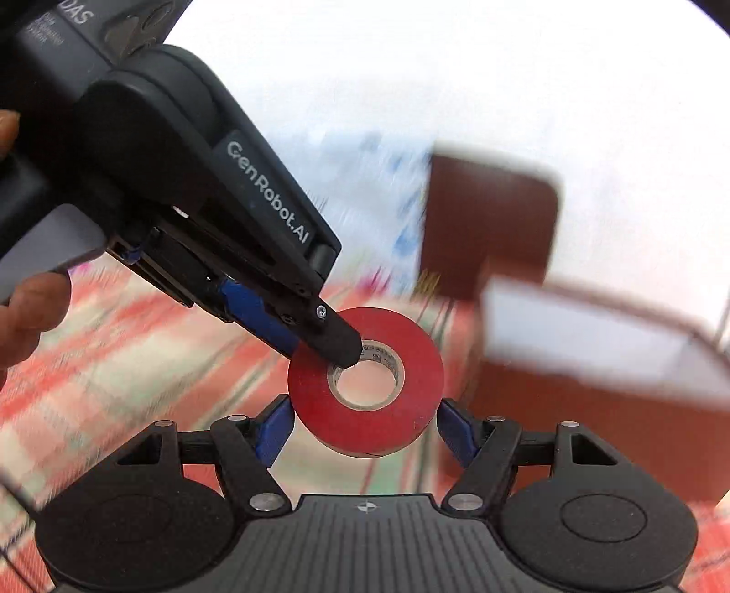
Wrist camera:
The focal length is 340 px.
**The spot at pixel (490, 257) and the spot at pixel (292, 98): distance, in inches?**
16 in

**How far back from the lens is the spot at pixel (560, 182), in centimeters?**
42 cm

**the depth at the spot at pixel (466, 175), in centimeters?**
44 cm

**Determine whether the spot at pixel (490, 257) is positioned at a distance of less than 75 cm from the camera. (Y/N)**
Y

